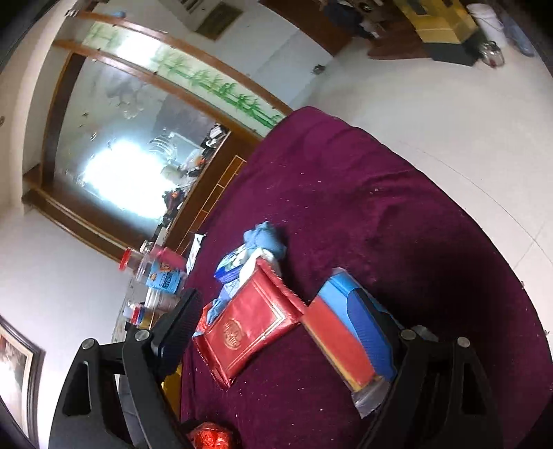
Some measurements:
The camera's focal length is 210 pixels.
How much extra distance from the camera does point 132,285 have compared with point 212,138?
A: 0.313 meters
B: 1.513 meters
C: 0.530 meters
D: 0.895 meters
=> C
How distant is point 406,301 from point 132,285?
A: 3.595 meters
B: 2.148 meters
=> B
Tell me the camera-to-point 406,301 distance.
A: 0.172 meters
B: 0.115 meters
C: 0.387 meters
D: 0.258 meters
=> B
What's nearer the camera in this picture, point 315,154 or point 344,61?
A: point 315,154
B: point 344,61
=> A
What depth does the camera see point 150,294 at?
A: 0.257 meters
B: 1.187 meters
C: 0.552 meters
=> C
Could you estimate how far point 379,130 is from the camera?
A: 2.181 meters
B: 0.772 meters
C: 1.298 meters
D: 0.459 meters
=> C
